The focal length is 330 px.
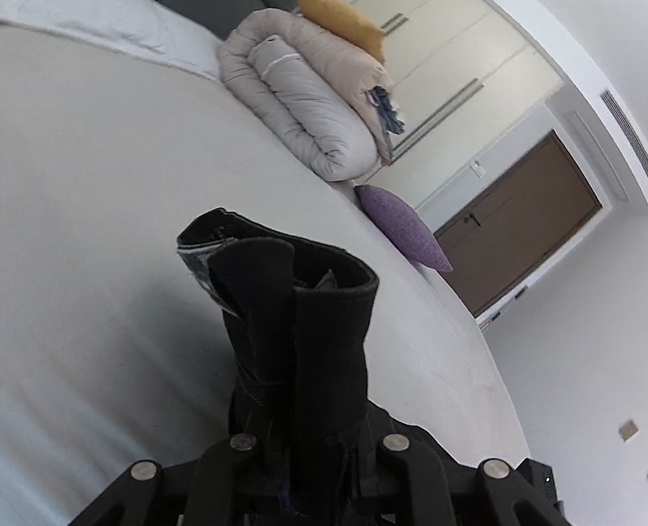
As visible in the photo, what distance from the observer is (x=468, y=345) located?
3.342 ft

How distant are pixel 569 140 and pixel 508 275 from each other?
63.19 inches

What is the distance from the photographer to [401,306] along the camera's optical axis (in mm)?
707

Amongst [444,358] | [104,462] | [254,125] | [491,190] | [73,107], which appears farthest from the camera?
[491,190]

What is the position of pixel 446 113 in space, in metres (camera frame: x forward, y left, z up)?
(2.299, -0.953, 1.193)

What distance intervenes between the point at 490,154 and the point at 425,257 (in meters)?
2.228

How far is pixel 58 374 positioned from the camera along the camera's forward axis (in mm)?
125

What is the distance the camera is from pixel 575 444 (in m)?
1.202

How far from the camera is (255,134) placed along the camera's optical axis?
2.745ft

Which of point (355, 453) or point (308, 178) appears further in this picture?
point (308, 178)

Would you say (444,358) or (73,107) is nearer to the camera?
(73,107)

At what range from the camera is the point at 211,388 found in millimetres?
204

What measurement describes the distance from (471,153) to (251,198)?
236.6 centimetres

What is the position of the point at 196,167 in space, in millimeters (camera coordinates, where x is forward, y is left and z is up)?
(433, 179, 138)

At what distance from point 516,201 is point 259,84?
2776mm

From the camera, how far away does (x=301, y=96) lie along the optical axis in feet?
3.234

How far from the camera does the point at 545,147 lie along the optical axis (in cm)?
262.9

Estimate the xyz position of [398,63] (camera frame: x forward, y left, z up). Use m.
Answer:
(2.256, -0.587, 1.593)

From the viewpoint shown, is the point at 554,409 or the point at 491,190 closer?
the point at 554,409

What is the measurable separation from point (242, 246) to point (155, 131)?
451 millimetres

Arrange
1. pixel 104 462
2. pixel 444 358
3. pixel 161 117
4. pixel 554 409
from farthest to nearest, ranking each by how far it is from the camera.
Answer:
pixel 554 409
pixel 444 358
pixel 161 117
pixel 104 462

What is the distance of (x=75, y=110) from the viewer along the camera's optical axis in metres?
0.295

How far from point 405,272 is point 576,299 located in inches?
85.99
